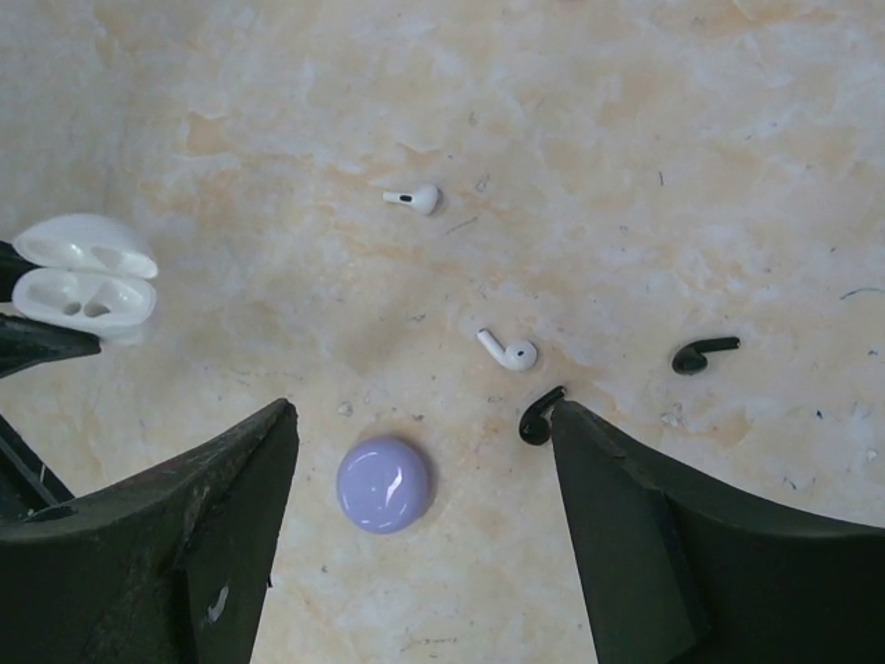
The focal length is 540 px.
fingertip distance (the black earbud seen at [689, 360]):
15.7 cm
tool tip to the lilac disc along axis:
4.4 cm
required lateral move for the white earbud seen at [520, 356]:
right
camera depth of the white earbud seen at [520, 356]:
27.1 cm
